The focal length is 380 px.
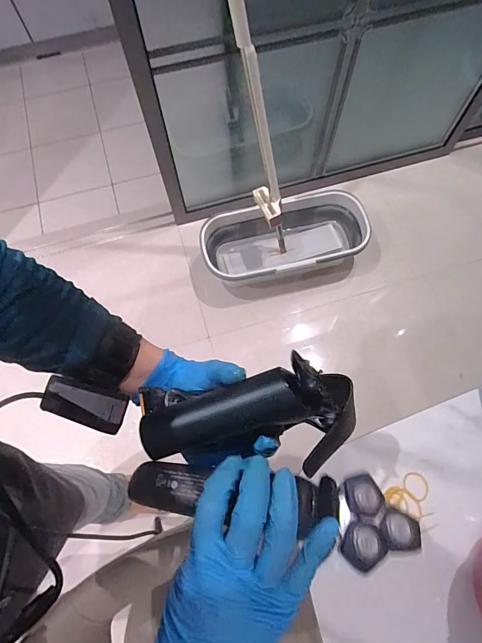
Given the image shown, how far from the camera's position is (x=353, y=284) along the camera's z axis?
1371 mm

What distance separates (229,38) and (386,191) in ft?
3.293

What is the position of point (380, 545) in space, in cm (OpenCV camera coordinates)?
(9.1, 14.7, 24.8)

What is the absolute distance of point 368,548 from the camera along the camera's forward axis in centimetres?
24.8

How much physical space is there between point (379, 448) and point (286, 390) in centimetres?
24.9

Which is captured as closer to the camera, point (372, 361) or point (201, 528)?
point (201, 528)

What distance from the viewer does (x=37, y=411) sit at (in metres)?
1.071

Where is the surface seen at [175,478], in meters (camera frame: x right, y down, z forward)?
(-0.050, 0.119, 0.287)

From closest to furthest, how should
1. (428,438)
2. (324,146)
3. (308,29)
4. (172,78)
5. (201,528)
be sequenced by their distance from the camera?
(201,528) < (428,438) < (308,29) < (172,78) < (324,146)

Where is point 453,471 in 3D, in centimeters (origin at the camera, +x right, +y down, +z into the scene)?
(26.1, 18.4, 46.6)

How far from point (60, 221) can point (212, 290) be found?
78.0cm

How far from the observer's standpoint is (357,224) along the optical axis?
1.448 m

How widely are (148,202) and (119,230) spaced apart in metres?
0.161

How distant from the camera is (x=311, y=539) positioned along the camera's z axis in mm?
249

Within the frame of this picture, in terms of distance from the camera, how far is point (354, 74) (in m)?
1.218

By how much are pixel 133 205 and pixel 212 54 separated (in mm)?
713

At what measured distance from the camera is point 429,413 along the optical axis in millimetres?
488

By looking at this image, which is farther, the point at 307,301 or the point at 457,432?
the point at 307,301

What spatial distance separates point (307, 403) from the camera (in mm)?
296

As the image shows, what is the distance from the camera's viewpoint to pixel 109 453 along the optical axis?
3.661ft

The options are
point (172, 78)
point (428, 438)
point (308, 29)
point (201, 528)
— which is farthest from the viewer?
point (172, 78)

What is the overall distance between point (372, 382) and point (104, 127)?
1646 mm

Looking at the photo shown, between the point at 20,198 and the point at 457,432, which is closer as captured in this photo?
the point at 457,432
